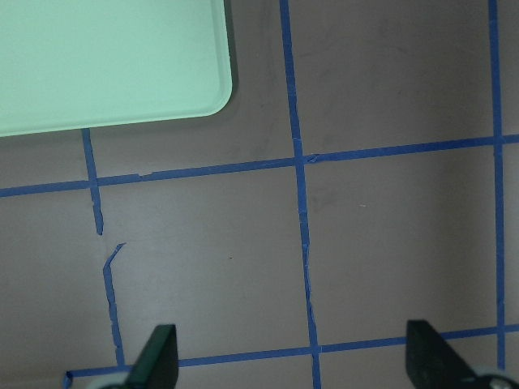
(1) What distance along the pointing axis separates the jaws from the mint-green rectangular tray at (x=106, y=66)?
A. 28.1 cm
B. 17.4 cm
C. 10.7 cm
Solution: A. 28.1 cm
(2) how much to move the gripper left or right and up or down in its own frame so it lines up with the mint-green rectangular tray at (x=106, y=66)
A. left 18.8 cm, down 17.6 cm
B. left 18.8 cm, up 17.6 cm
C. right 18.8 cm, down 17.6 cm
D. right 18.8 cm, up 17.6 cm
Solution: B. left 18.8 cm, up 17.6 cm
